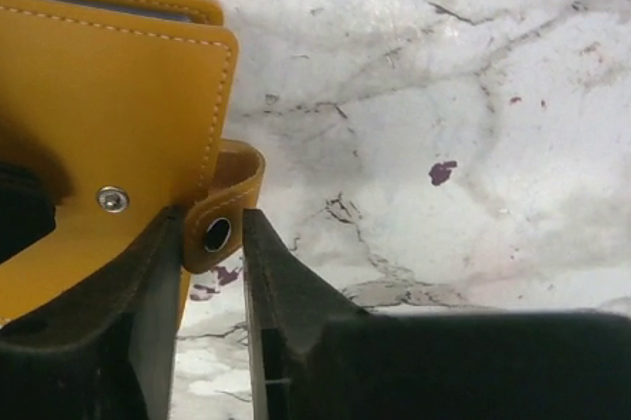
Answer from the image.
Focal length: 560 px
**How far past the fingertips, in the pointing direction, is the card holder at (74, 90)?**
15 millimetres

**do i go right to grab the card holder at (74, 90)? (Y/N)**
N

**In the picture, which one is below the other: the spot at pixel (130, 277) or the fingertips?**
the spot at pixel (130, 277)

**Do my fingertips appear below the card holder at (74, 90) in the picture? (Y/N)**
Y

